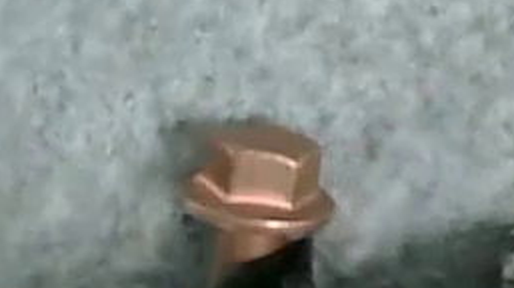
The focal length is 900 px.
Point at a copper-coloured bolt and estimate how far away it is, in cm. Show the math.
Position in the image: (259, 193)
Edges: (193, 214), (319, 174)
Span in pixels = sqrt((319 - 193)^2 + (214 - 174)^2) = 132 px
Real span ≈ 1.7 cm
Distance = focal length * real span / span in pixels = 900 * 1.7 / 132 = 11.6 cm
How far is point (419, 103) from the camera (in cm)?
11.9
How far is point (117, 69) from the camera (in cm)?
12.4
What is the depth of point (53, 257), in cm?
13.0
